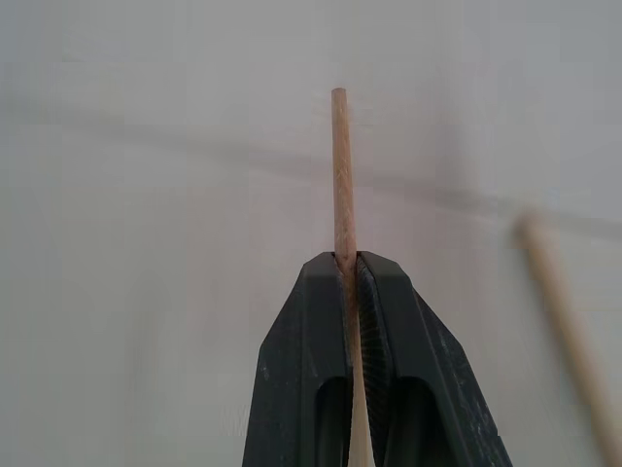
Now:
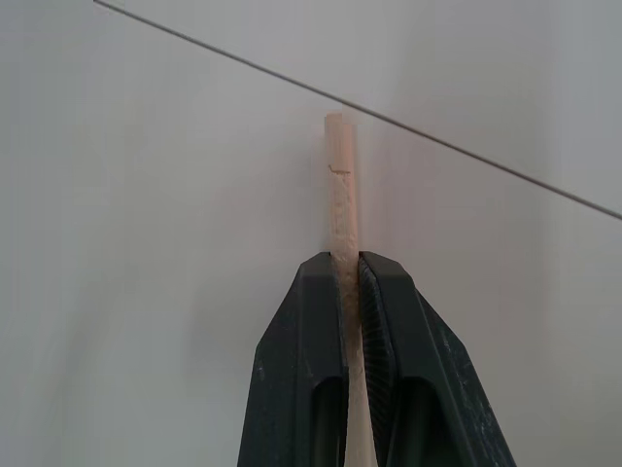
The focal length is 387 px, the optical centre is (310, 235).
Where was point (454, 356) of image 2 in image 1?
on the gripper
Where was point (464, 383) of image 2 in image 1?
on the gripper
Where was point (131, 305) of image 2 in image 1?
hidden
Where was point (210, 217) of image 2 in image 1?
hidden
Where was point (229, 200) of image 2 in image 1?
hidden
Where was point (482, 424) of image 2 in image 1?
on the gripper
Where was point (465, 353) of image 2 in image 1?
on the gripper
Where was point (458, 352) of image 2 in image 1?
on the gripper
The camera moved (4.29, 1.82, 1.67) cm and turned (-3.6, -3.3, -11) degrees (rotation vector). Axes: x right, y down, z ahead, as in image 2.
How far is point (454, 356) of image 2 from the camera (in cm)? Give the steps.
Match in image 1: it moves with the camera, so can't triangulate
Estimated depth ≈ 6.4 cm
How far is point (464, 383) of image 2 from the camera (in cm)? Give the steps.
Match in image 1: it moves with the camera, so can't triangulate
Estimated depth ≈ 6.0 cm
